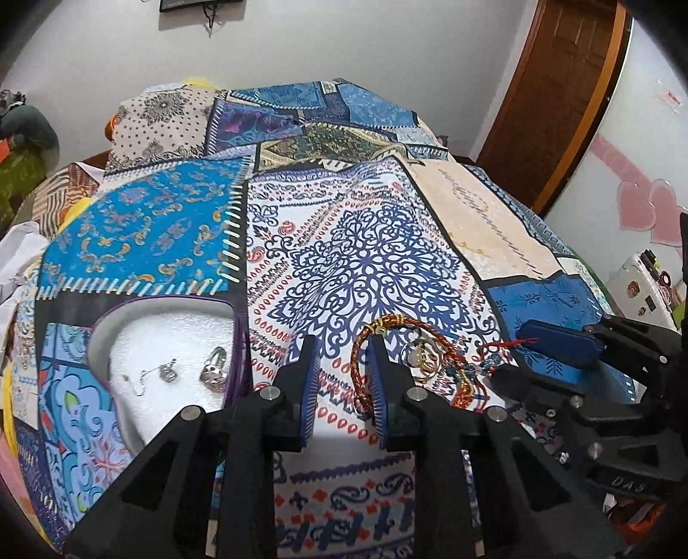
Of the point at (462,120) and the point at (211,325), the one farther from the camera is the point at (462,120).
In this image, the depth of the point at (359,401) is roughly 108 mm.
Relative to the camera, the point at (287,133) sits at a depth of 384 mm.
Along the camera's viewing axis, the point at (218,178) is 268 mm out.
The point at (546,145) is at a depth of 1175 mm.
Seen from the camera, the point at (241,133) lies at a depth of 465 mm.
